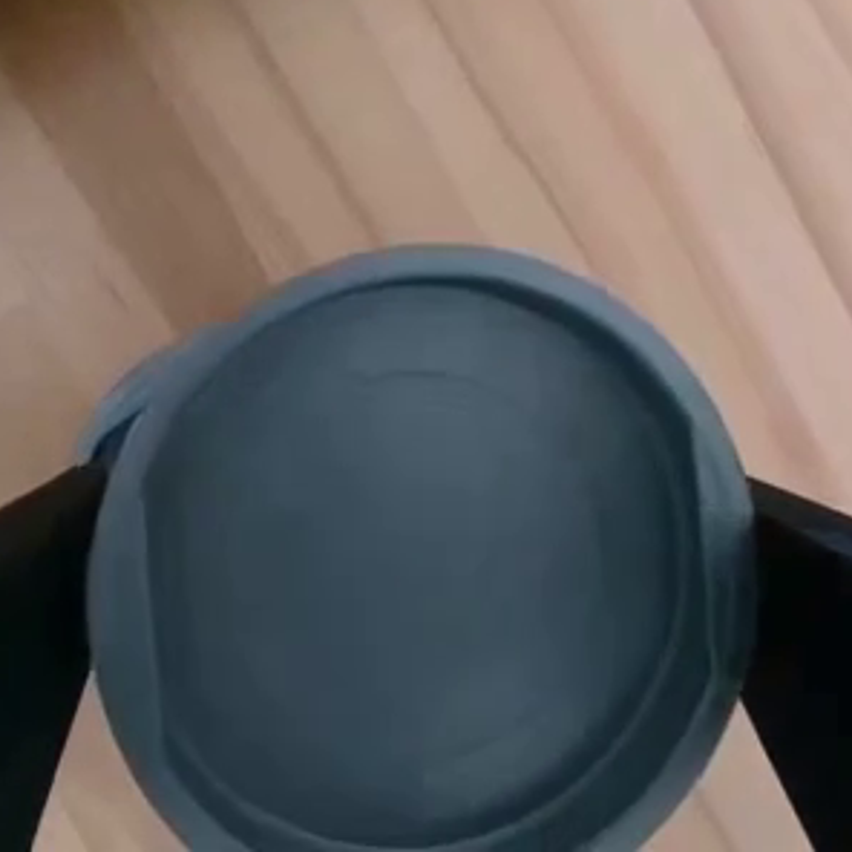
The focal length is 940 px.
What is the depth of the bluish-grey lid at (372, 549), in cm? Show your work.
Real size ≈ 6.6 cm
Edges: (92, 552), (746, 546)
Size in pixels = √((746 - 92)² + (552 - 546)²) = 654 px
Distance = focal length × real size / size in pixels = 940 × 6.6 / 654 = 9.5 cm
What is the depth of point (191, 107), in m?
0.20
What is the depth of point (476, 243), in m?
0.21
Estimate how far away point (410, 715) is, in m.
0.10
